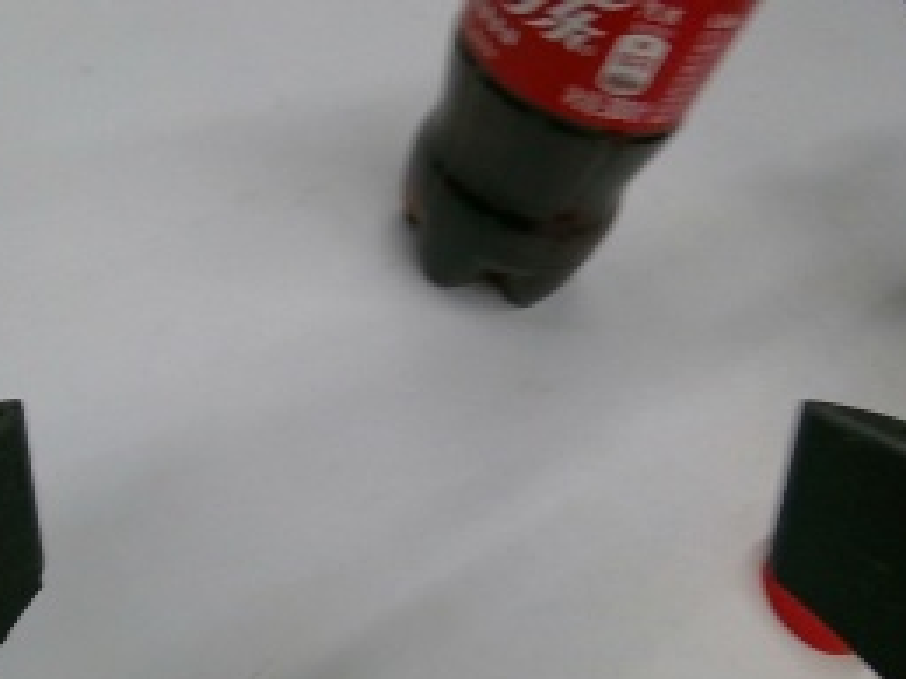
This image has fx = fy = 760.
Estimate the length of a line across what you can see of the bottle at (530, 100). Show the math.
True size ≈ 5.4 cm
Opposite edges: (456, 53), (636, 169)
Size in the image = √((636 − 456)² + (169 − 53)²) = 214 px
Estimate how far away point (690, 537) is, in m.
0.20
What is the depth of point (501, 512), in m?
0.19
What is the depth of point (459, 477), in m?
0.19
